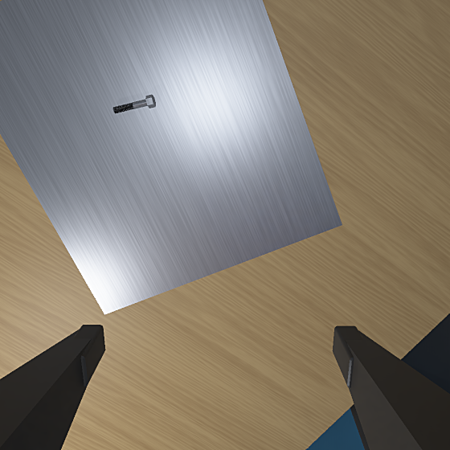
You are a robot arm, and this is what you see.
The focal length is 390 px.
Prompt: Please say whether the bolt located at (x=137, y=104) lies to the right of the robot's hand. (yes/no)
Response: No.

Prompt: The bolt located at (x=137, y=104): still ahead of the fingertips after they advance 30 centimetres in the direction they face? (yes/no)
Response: No.

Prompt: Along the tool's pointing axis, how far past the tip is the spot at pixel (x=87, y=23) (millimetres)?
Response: 237 millimetres ahead.

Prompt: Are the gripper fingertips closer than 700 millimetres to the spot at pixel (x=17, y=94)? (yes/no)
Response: Yes.

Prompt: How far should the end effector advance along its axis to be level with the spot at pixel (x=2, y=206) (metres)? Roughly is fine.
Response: Roughly 0.24 metres.

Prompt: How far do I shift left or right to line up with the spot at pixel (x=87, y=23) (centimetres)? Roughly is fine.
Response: Close to 11 centimetres to the left.

